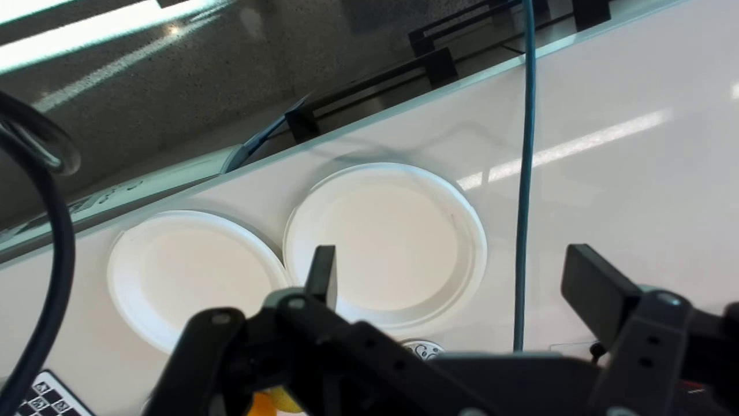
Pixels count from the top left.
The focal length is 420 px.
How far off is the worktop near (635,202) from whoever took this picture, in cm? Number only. 43.9
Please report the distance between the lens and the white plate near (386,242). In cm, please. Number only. 47.9
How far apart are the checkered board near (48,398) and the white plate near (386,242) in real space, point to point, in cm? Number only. 55.5
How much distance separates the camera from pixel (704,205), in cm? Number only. 43.5
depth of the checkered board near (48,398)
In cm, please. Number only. 61.4
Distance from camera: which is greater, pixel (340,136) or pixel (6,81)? pixel (6,81)
